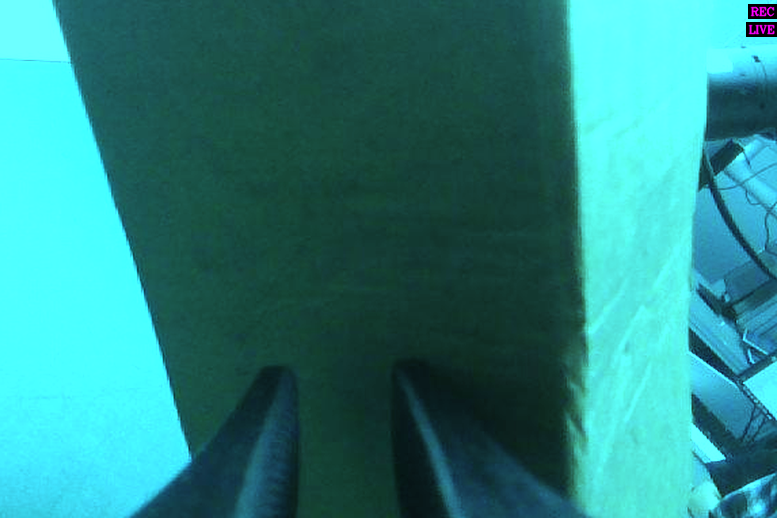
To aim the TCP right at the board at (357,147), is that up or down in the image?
Up.
